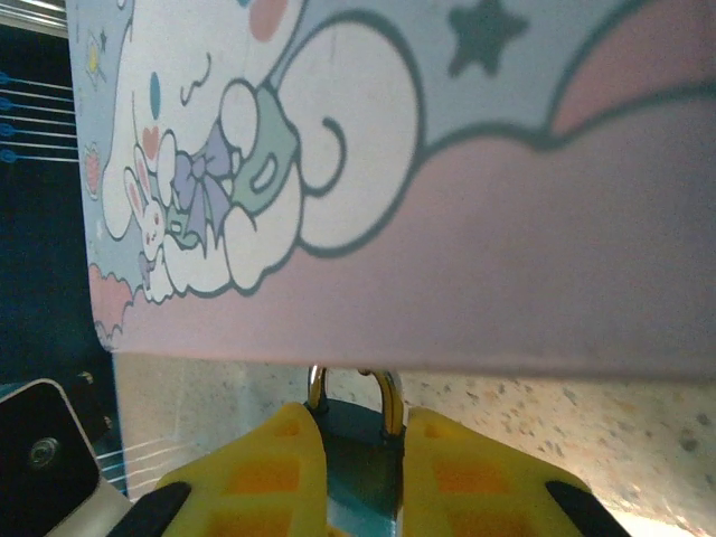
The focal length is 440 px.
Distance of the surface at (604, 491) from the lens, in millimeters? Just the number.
98
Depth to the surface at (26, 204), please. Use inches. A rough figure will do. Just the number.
24
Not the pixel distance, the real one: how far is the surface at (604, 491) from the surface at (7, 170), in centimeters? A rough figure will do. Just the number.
76
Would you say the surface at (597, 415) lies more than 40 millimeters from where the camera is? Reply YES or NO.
YES
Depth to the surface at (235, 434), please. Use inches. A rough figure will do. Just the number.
10
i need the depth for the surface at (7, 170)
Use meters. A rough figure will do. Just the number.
0.59
